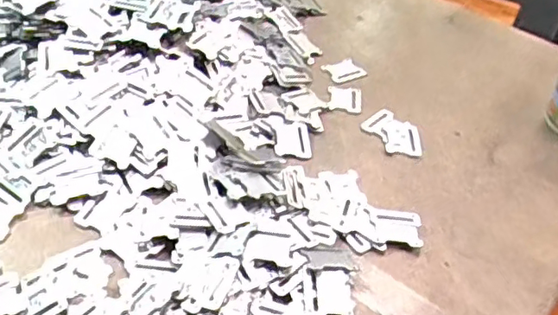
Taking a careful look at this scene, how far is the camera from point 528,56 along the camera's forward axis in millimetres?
841

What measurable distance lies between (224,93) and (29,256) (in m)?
0.282

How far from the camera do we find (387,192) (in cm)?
63.0

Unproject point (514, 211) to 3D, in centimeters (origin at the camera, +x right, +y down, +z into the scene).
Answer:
(25.3, 5.8, 62.6)

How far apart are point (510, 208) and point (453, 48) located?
0.317 metres

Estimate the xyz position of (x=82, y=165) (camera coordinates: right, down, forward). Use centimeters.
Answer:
(-20.5, 0.9, 60.6)

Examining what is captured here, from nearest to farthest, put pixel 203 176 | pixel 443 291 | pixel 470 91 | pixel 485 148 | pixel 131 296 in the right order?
pixel 131 296 → pixel 443 291 → pixel 203 176 → pixel 485 148 → pixel 470 91

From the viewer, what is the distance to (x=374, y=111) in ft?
2.393

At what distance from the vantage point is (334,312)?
0.512 meters

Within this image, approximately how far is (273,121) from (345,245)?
18.8cm

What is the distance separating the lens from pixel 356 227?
0.583m

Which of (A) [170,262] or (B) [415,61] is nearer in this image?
(A) [170,262]

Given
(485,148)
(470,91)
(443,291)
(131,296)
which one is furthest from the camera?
(470,91)

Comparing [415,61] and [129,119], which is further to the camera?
[415,61]

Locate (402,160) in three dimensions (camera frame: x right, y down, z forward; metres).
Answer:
(0.141, 0.003, 0.666)

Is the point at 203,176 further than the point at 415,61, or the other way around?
the point at 415,61

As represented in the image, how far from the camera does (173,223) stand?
557 millimetres

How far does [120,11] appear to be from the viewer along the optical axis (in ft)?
2.331

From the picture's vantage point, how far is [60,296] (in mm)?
498

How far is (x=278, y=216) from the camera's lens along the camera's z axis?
58.3 cm

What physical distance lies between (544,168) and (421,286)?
0.806 feet

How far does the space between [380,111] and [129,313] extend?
399 mm

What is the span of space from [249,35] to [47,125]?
0.298 m
